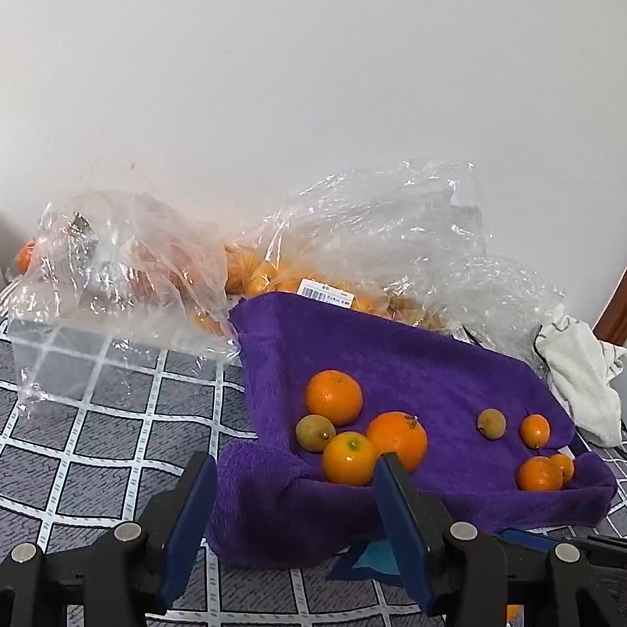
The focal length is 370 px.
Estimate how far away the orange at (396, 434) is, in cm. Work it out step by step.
True size ≈ 4.0 cm
Endpoints: (372, 419), (425, 453)
Size in pixels = √((425 - 372)² + (453 - 419)²) = 63 px
Depth = focal length · true size / size in pixels = 370 · 4.0 / 63 = 23.5 cm
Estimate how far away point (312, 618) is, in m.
0.145
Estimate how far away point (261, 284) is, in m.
0.376
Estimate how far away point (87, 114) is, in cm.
30.0
